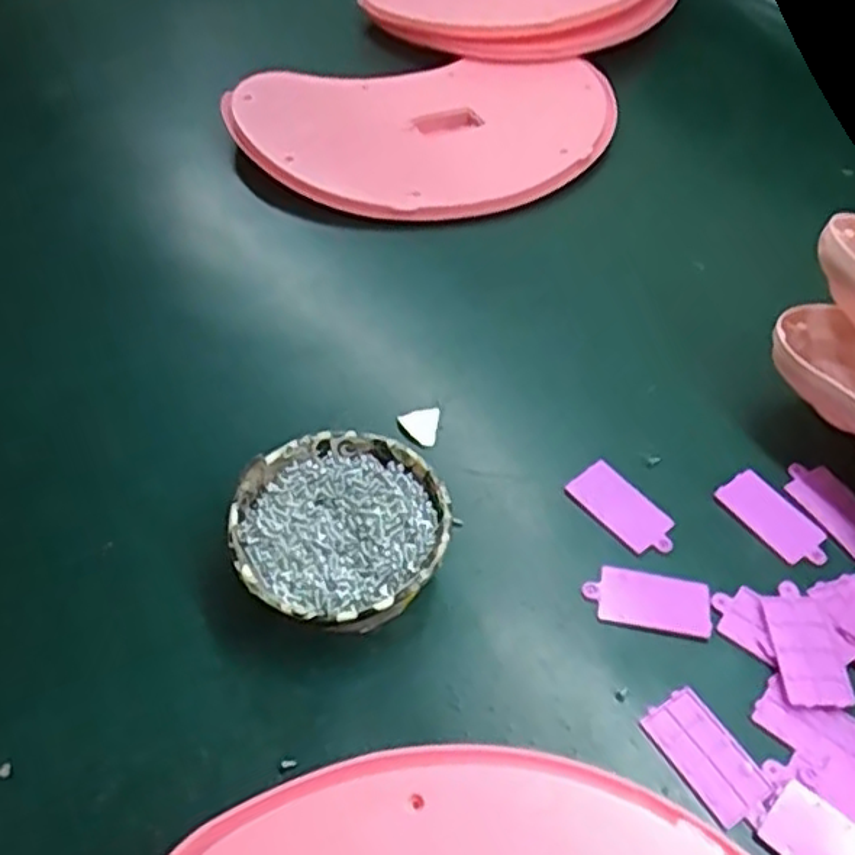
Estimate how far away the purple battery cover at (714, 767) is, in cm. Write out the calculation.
Edge pixels: (660, 703), (757, 820)
Actual span ≈ 7.3 cm
Span in pixels = sqrt((757 - 660)^2 + (820 - 703)^2) = 152 px
Focal length ≈ 830 px
Distance = focal length * actual span / span in pixels = 830 * 7.3 / 152 = 39.9 cm
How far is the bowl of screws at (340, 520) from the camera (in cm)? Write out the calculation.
Edge pixels: (227, 531), (451, 531)
Actual span ≈ 12.3 cm
Span in pixels = 451 - 227 = 224 px
Distance = focal length * actual span / span in pixels = 830 * 12.3 / 224 = 45.6 cm
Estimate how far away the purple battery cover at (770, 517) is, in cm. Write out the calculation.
Edge pixels: (729, 480), (823, 563)
Actual span ≈ 7.4 cm
Span in pixels = sqrt((823 - 729)^2 + (563 - 480)^2) = 125 px
Distance = focal length * actual span / span in pixels = 830 * 7.4 / 125 = 49.1 cm
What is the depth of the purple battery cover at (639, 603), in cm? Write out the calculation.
Edge pixels: (581, 589), (710, 612)
Actual span ≈ 7.2 cm
Span in pixels = sqrt((710 - 581)^2 + (612 - 589)^2) = 131 px
Distance = focal length * actual span / span in pixels = 830 * 7.2 / 131 = 45.6 cm
